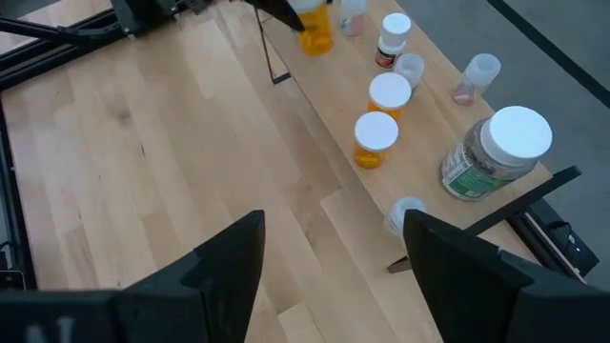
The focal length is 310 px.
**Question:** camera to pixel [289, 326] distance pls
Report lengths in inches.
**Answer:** 17.4 in

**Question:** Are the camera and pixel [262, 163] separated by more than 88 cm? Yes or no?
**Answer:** no

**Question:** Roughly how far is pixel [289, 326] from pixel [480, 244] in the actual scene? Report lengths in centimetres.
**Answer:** 42.1 cm

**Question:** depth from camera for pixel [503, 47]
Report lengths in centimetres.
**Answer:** 136.2 cm

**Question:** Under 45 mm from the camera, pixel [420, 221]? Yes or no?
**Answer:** no

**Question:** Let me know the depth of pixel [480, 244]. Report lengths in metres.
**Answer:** 0.077 m

